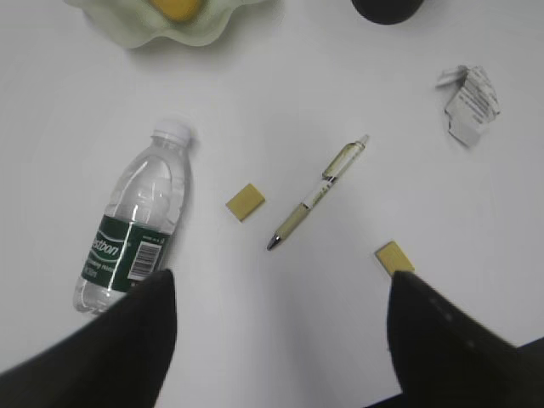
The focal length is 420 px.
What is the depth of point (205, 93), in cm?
41.4
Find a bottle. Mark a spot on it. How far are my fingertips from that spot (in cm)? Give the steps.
Where the fingertips would meet: at (280, 297), depth: about 12.0 cm
Bottle: at (137, 224), depth: about 34.2 cm
Ahead = object depth - fingertip depth = 34.2 - 12.0 = 22.2 cm
Right of the fingertips: about -11.2 cm
Down from the fingertips: about -0.2 cm
Straight-line distance = sqrt(ahead^2 + right^2 + down^2) = sqrt(22.2^2 + (-11.2)^2 + (-0.2)^2) = 24.9 cm
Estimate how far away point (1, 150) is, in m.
0.400
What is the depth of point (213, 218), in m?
0.400
